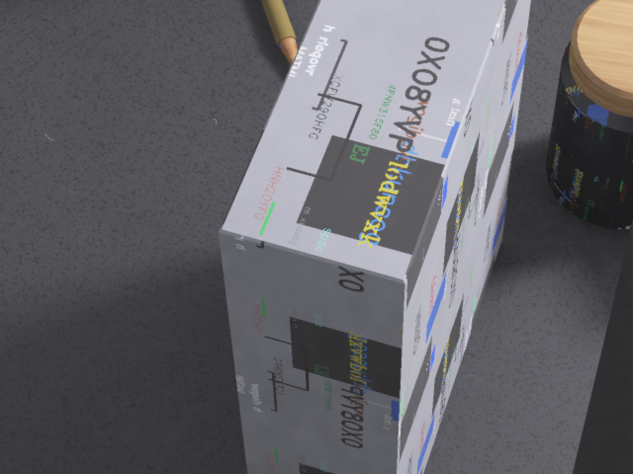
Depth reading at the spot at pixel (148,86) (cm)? Along the camera's viewing axis, the spot at pixel (148,86) is 82.9 cm out.
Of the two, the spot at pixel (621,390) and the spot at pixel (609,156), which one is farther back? Given the spot at pixel (621,390) and the spot at pixel (609,156), the farther one from the lens is the spot at pixel (609,156).
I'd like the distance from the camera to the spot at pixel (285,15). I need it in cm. The z-distance from the camera to the spot at pixel (285,15) is 83.9 cm.
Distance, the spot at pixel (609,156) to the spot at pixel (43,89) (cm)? A straight line from the spot at pixel (609,156) to the spot at pixel (43,89) would be 26.6 cm long.
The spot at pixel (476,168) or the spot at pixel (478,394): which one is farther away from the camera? For the spot at pixel (476,168) versus the spot at pixel (478,394), the deeper object is the spot at pixel (478,394).
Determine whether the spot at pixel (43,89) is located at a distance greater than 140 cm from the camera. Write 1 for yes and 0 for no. 0
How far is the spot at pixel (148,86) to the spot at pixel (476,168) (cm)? Between the spot at pixel (148,86) and the spot at pixel (476,168), the distance is 25.5 cm.
